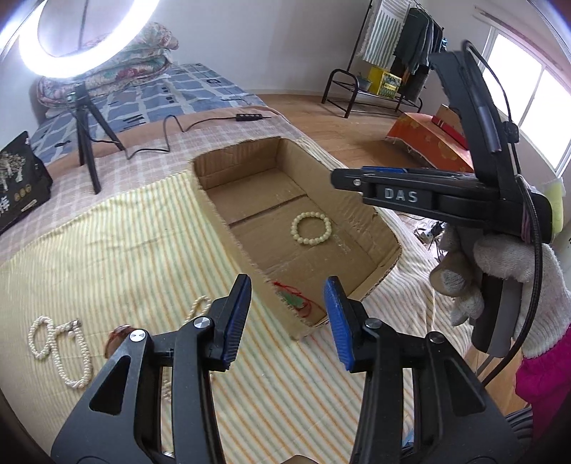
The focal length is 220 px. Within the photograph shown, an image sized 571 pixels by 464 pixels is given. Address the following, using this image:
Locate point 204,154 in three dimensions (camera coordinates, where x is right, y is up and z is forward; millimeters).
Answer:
(-111, 96, 272)

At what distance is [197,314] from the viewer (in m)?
0.20

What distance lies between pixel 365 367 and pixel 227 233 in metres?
0.17

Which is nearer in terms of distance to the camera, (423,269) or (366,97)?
(423,269)

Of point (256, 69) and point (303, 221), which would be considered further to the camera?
point (256, 69)

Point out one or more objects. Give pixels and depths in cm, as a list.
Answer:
- striped cloth [107,250]: 21.6 cm

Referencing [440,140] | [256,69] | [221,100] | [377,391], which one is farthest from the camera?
[256,69]

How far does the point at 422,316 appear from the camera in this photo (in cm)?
25.0

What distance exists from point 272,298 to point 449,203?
0.16 meters

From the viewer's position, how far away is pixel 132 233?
0.24m

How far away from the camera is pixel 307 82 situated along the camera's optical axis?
5.742ft

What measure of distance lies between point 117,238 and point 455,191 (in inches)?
13.46

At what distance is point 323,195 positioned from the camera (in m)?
0.33

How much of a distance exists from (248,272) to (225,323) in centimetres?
13.5

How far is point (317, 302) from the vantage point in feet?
0.77

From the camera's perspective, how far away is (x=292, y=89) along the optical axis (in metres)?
1.74

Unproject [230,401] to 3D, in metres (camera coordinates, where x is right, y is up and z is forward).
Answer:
(-0.054, -0.167, 0.154)

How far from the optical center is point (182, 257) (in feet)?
0.79
